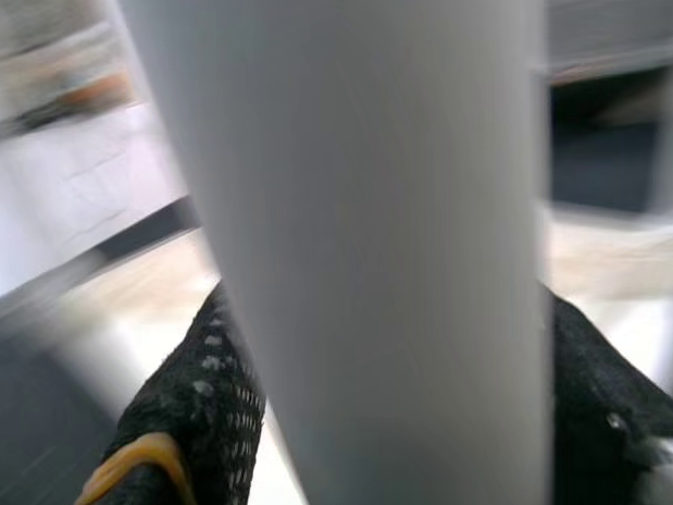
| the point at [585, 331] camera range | 7 cm |
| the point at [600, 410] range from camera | 6 cm |
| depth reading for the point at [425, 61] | 5 cm |
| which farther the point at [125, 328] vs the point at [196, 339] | the point at [125, 328] |
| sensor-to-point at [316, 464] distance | 6 cm |
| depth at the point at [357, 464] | 6 cm |
